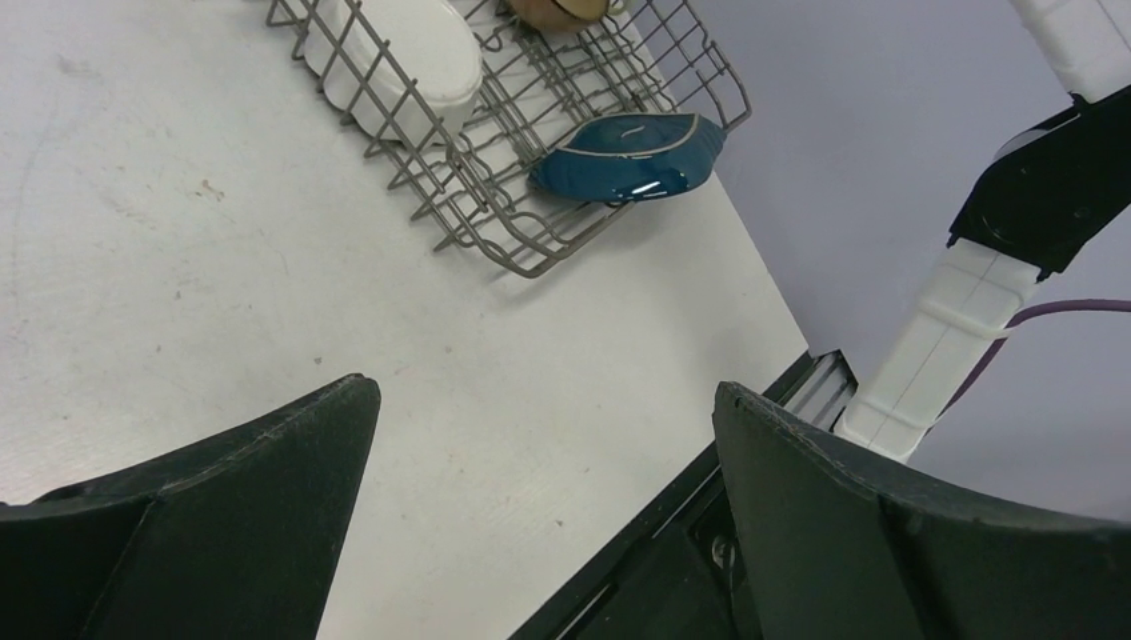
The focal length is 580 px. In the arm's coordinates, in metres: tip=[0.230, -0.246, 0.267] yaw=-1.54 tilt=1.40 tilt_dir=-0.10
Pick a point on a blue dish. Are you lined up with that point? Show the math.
Blue dish: pixel (634, 156)
Going straight down, the gripper lands at: (291, 514)
Error right in the picture ≈ 0.187 m
Error up in the picture ≈ 0.299 m
Picture right, in the arm's axes = (cos(yaw), sin(yaw)) = (cos(-1.54), sin(-1.54)) = (0.031, -1.000)
Picture up, in the arm's axes = (-sin(yaw), cos(yaw)) = (1.000, 0.031)
Move = error right × picture right + error up × picture up = 0.187 × (0.031, -1.000) + 0.299 × (1.000, 0.031) = (0.305, -0.178) m
Target = tip + move = (0.230, -0.246) + (0.305, -0.178) = (0.535, -0.424) m
Distance to move = √(0.305² + (-0.178)²) = 0.353 m
Lined up (within 0.02 m)? 0.353 ≥ 0.02, so no
